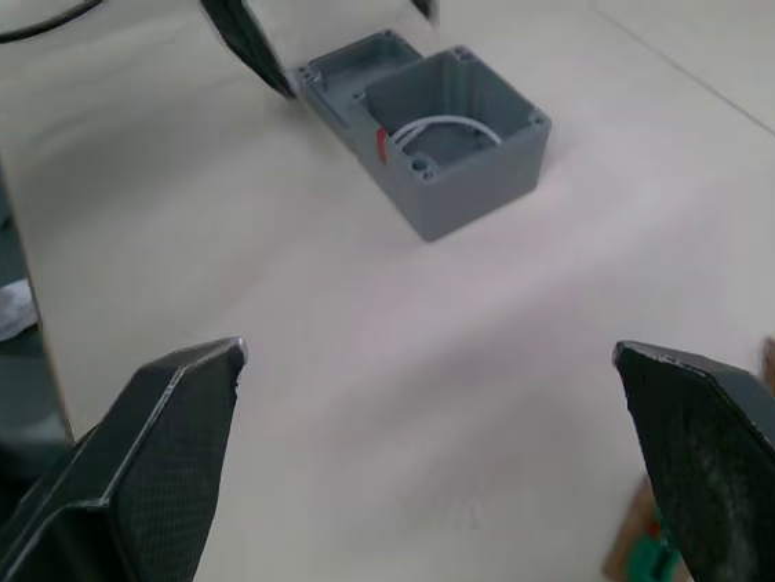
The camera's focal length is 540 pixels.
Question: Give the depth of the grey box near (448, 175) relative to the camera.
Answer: ~24.0cm.

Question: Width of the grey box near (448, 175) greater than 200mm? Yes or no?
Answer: No.

